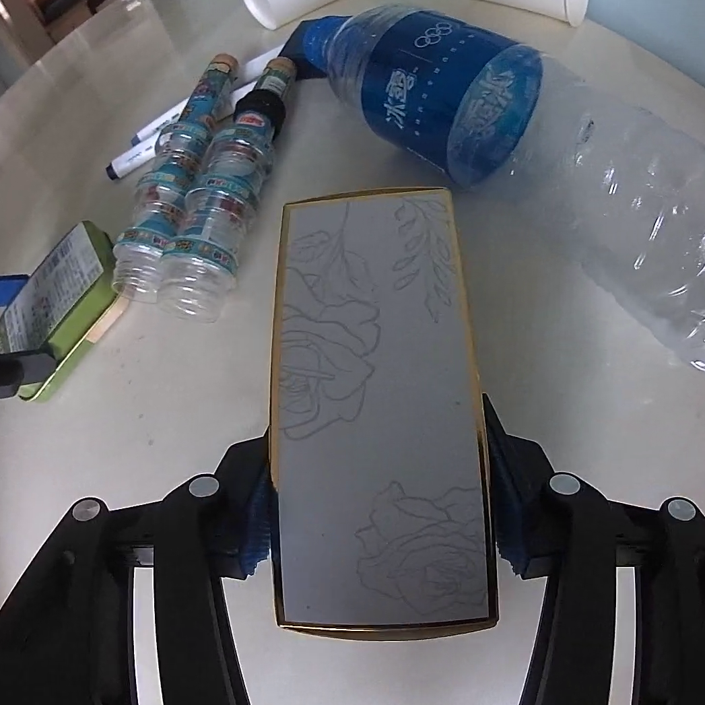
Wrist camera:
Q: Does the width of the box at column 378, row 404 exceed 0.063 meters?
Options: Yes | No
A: No
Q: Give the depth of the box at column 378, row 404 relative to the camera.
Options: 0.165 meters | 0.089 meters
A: 0.089 meters
